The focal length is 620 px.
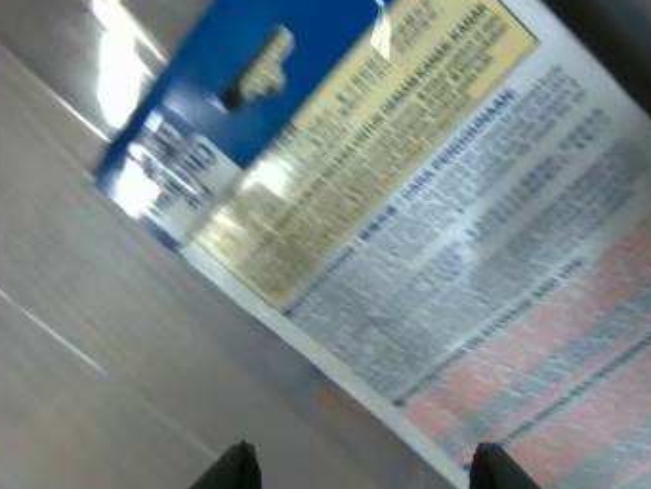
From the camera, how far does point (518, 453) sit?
15.6cm

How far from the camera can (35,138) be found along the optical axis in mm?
187

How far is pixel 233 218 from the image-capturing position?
0.148m

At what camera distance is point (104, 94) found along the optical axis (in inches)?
6.99

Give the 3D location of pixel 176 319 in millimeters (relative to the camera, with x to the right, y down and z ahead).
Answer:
(-47, 24, 200)

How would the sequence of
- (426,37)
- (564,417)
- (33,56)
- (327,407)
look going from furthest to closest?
(327,407), (33,56), (564,417), (426,37)

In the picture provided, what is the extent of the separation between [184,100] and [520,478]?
104 mm

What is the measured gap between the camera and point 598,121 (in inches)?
4.85

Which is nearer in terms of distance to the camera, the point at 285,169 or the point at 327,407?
the point at 285,169

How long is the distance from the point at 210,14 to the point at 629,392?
12.8cm

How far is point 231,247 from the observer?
0.498 feet

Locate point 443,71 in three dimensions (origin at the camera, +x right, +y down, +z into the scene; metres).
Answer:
(0.024, -0.035, 0.125)

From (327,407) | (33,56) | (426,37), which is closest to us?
(426,37)

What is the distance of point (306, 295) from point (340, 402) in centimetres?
6.2

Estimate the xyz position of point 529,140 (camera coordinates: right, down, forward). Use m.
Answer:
(0.042, -0.022, 0.127)

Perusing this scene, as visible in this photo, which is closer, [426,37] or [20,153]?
[426,37]

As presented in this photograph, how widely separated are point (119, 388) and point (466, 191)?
0.144 meters

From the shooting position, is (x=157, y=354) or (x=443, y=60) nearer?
(x=443, y=60)

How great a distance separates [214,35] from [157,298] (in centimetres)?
9.5

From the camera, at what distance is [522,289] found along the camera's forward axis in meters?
0.139

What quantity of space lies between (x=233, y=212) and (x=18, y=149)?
0.083 meters

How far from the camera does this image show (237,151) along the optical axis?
142mm

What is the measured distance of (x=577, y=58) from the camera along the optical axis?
0.394 feet
